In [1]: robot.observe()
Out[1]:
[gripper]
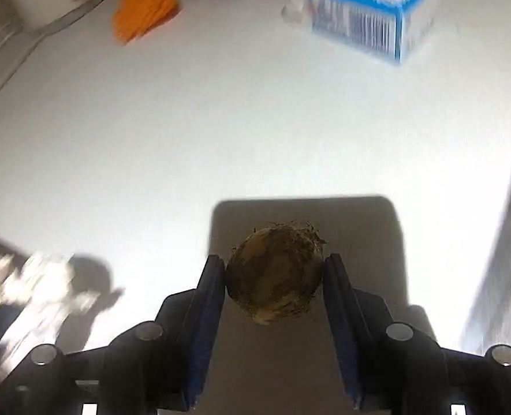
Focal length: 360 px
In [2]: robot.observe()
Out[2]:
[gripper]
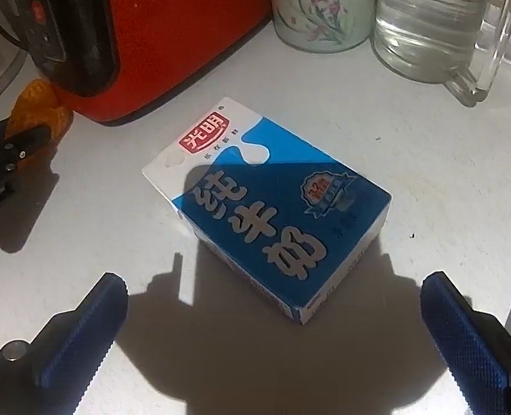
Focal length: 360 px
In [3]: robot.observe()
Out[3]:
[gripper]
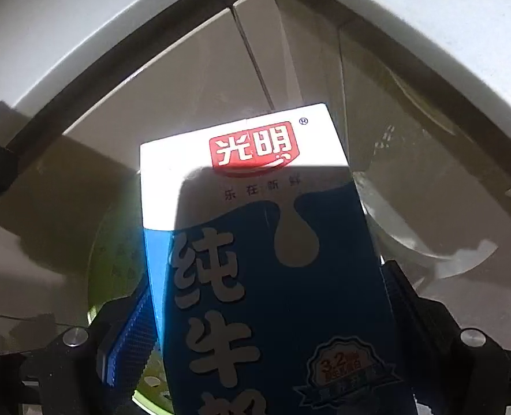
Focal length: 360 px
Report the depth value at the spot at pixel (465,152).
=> approx. 17.7 centimeters
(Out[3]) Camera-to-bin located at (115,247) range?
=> approx. 33.8 centimeters
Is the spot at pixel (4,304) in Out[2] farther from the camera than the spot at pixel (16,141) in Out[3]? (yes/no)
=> no
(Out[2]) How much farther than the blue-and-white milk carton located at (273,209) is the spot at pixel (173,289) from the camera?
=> approx. 3.3 centimeters
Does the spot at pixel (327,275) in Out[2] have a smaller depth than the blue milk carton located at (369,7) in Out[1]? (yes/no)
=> yes
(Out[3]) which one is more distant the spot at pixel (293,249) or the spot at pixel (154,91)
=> the spot at pixel (154,91)
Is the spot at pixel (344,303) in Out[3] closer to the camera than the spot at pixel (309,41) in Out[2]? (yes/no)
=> yes
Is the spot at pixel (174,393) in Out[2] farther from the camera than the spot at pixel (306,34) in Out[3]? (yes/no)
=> no
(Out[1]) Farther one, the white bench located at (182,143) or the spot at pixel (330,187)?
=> the white bench located at (182,143)
